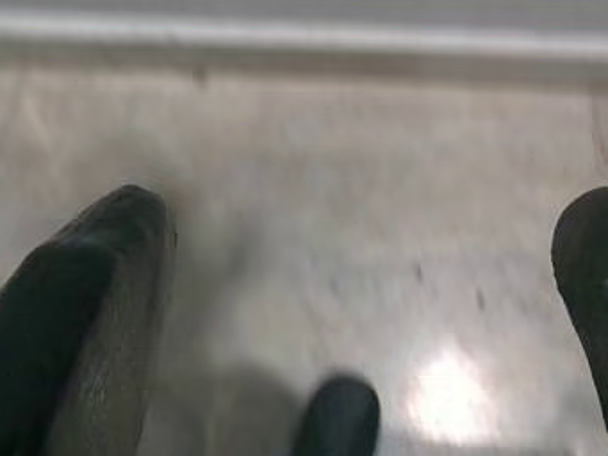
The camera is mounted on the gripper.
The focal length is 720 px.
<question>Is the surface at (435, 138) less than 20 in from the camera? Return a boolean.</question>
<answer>False</answer>
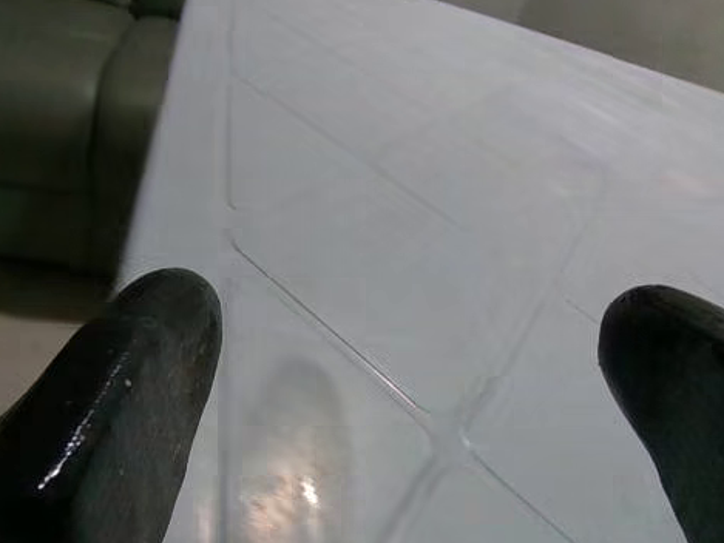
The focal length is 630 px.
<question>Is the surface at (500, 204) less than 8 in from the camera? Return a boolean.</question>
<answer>False</answer>
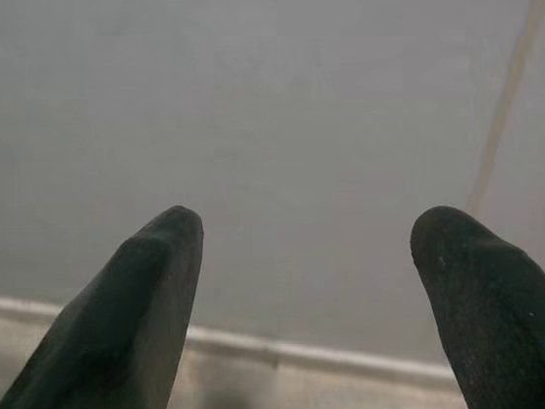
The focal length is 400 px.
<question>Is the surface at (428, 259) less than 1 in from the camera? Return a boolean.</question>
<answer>False</answer>
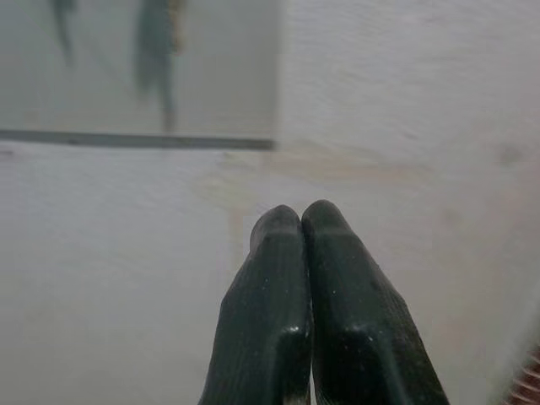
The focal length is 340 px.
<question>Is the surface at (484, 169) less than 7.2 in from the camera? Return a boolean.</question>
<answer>False</answer>
